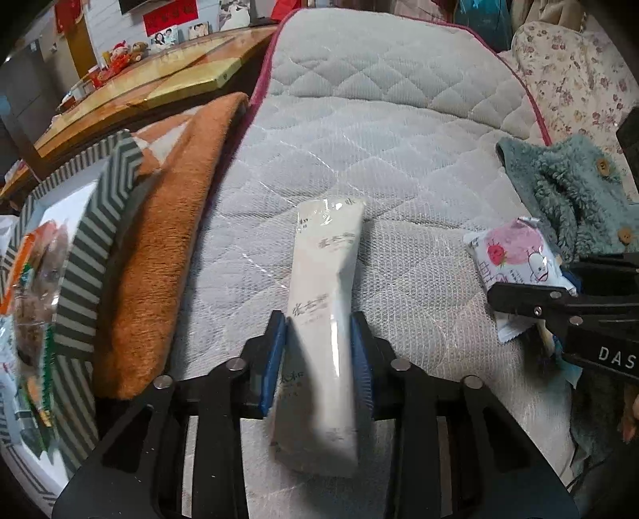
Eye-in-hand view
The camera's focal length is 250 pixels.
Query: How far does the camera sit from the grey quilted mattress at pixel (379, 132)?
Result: about 25.0 cm
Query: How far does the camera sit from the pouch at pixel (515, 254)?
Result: about 12.5 cm
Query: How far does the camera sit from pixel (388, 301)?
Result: about 14.8 cm
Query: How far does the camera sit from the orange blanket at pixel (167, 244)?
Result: about 15.1 cm
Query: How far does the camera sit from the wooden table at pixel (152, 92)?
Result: about 33.3 cm
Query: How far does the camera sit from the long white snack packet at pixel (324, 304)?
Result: about 12.3 cm
